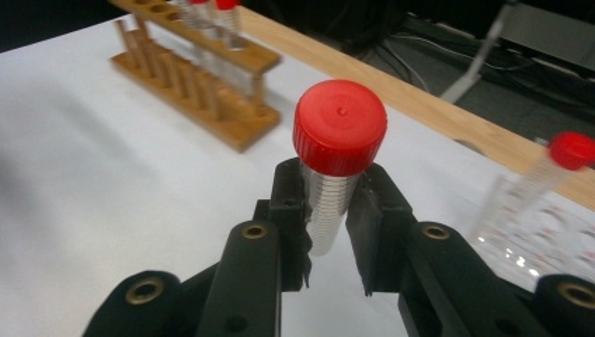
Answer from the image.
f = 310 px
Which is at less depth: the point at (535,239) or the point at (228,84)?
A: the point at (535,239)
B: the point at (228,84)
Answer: A
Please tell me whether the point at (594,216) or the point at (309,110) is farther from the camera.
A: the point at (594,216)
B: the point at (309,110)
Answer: A
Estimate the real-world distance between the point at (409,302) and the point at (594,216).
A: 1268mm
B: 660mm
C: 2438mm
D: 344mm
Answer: D
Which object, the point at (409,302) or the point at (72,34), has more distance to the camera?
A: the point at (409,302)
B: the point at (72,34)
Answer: B
